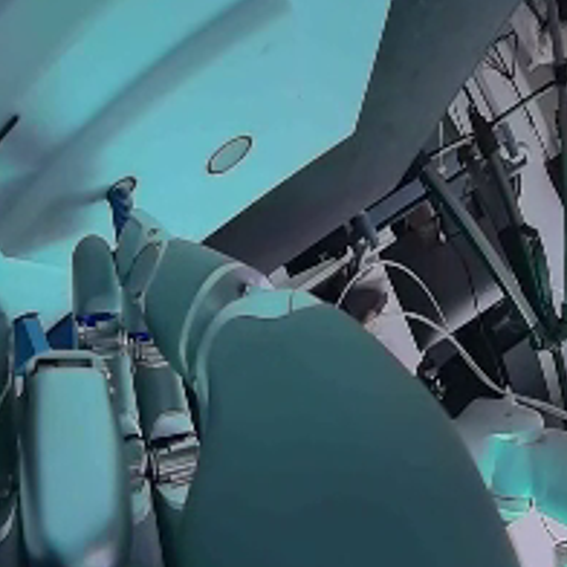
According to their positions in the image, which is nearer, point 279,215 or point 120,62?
point 120,62

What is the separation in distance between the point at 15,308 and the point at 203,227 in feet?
0.389

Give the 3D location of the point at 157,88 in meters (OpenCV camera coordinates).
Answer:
(-0.035, -0.047, 0.107)

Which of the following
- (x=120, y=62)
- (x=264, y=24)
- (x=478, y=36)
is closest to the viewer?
(x=120, y=62)

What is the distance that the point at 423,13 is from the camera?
0.177m

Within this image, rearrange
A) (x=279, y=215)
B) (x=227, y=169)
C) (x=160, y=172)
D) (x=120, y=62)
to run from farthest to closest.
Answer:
1. (x=279, y=215)
2. (x=227, y=169)
3. (x=160, y=172)
4. (x=120, y=62)

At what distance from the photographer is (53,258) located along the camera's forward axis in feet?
0.466

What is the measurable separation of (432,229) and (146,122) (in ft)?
4.839

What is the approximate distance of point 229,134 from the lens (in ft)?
0.523

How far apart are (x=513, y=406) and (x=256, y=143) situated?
41.2 cm

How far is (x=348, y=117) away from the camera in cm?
24.2

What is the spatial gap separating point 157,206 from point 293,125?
7.8 centimetres

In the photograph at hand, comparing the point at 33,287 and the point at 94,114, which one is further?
the point at 33,287

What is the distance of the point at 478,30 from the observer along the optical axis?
9.24 inches

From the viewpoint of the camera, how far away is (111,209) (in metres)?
0.143

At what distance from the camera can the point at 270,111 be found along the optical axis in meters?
0.169

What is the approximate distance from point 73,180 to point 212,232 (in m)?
0.147

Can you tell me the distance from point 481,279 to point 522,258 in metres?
0.749

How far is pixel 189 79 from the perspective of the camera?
0.374ft

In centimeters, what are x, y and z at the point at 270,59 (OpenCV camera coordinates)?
(-0.3, -6.5, 13.6)

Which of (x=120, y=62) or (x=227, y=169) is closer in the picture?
(x=120, y=62)

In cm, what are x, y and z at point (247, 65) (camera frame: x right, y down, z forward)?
(-1.1, -6.1, 12.9)

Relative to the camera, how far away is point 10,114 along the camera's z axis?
6.2cm
